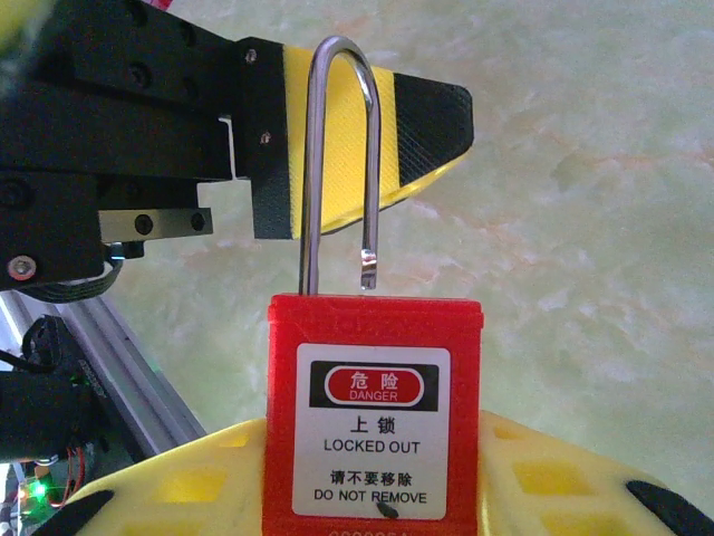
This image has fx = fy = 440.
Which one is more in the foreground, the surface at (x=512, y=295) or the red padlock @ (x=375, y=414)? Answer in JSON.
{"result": "red padlock @ (x=375, y=414)"}
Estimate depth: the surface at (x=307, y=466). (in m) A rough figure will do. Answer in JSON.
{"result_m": 0.07}
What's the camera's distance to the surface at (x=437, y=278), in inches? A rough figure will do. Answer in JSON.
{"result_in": 9}
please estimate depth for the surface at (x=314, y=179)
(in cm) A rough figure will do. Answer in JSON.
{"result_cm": 9}
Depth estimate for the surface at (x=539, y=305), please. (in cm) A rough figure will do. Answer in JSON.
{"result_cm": 20}
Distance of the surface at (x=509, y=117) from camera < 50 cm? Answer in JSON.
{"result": true}
